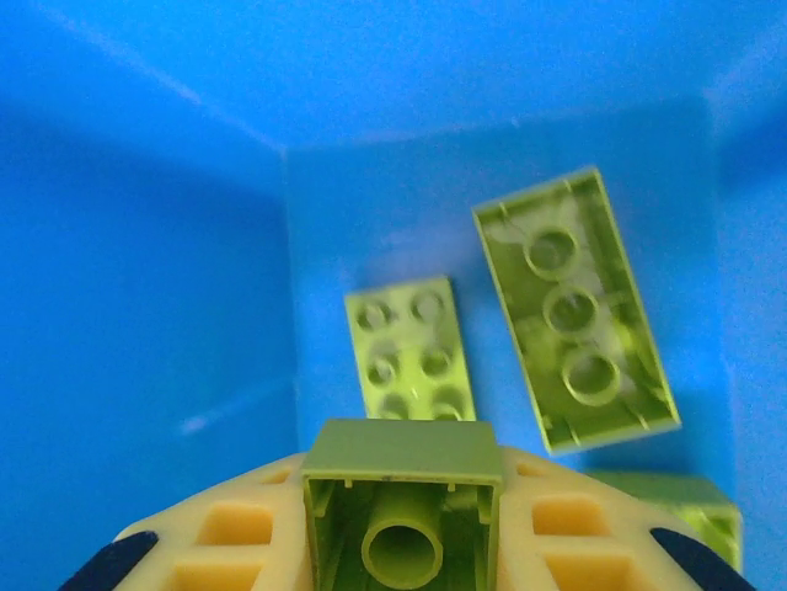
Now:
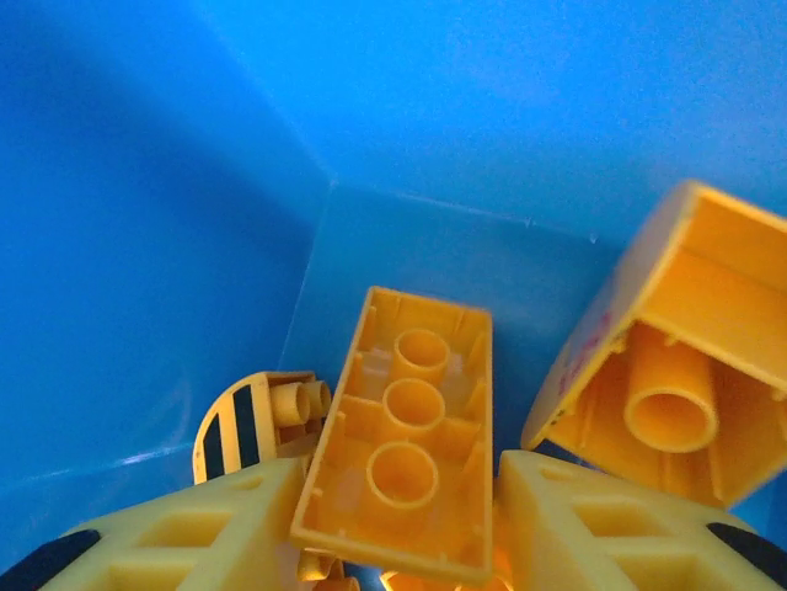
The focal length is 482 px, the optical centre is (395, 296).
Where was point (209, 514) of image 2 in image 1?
on the gripper
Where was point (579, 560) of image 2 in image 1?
on the gripper
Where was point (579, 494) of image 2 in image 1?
on the gripper
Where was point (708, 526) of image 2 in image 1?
on the gripper
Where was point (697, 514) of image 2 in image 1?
on the gripper
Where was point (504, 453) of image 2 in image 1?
on the gripper
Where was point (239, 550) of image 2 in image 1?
on the gripper
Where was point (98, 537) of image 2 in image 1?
on the gripper
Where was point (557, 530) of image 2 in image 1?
on the gripper
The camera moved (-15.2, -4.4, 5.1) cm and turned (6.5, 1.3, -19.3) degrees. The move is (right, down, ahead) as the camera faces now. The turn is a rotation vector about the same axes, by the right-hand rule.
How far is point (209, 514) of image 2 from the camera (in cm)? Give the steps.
Same point in image 1: it moves with the camera, so can't triangulate
Depth by eye ~ 7.0 cm
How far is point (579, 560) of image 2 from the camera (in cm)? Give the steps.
Same point in image 1: it moves with the camera, so can't triangulate
Depth by eye ~ 5.6 cm
